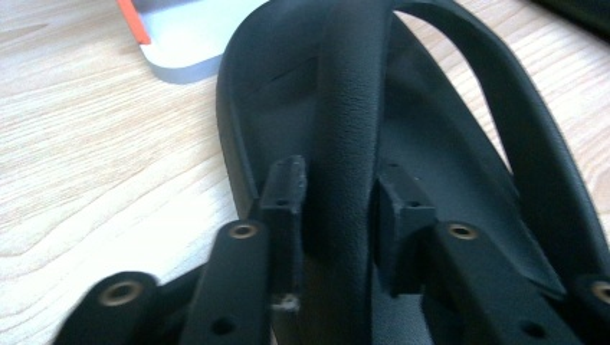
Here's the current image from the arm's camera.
From the surface at x=173, y=118, how far is the grey shelf near x=194, y=33? Report lengths in centimetres. A rough figure will do. Answer in JSON.

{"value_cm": 6}

From the camera's point of view, is the surface at x=212, y=22 more than 30 cm away? Answer in JSON.

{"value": false}

Give an estimate of the distance between the surface at x=443, y=46 and the surface at x=363, y=302. Report lengths in centimetres. A rough figure will do. Answer in JSON.

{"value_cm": 19}

Camera-to-grey shelf near x=194, y=33 range? Report lengths in centimetres. A rough figure will do. Answer in JSON.

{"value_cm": 19}

Give me the range from the camera to the surface at x=570, y=94. Report lengths in centimetres. A rough figure will do. Answer in JSON.

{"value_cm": 18}

Assess if the surface at x=68, y=109 is at a larger distance from the camera than the surface at x=144, y=255. Answer in JSON.

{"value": true}

